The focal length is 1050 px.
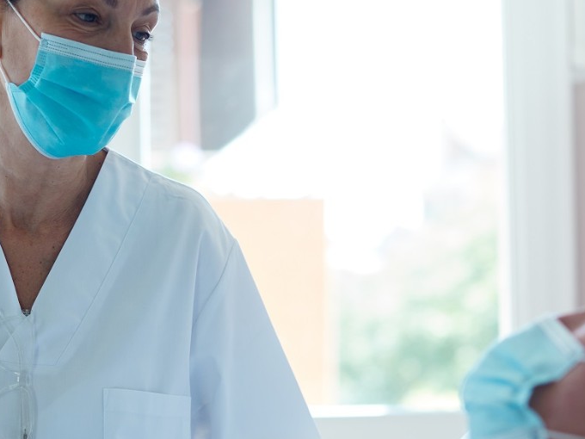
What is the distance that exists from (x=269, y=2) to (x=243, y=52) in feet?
0.49

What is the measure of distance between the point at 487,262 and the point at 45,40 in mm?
1626

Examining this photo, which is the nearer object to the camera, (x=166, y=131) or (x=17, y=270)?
(x=17, y=270)

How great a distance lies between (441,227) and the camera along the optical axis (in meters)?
2.78

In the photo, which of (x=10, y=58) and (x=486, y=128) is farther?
(x=486, y=128)

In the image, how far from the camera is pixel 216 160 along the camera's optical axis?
2.62 m

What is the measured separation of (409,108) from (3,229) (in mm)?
1474

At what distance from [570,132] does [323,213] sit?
0.64 meters

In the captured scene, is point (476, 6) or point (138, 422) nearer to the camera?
point (138, 422)

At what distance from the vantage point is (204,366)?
1.45m

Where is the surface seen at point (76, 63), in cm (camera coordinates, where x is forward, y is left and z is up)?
(141, 29, 21)

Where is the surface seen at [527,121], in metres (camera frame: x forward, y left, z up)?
(2.61, -0.58, 0.24)

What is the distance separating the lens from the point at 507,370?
0.92 meters

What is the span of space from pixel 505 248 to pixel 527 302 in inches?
5.9

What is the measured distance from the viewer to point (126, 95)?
1.45m

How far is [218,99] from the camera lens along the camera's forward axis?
2.63m

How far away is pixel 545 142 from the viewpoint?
2.61 m

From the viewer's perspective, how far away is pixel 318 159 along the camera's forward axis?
8.70 feet

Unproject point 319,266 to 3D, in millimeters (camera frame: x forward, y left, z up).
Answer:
(2613, -67, -117)

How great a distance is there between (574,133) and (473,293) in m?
0.49

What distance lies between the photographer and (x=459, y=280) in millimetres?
2804
